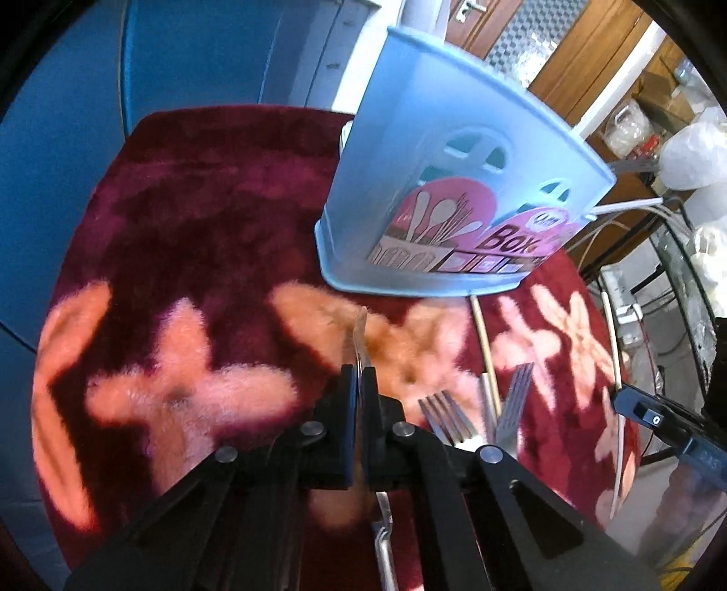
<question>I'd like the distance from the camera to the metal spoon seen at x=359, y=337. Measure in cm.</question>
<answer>14.8cm</answer>
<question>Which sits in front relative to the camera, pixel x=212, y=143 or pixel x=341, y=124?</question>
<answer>pixel x=212, y=143</answer>
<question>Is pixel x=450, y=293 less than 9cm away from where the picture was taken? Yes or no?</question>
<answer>no</answer>
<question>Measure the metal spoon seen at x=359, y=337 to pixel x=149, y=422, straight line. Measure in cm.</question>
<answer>11.6cm</answer>
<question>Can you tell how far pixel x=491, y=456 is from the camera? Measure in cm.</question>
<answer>6.4cm</answer>
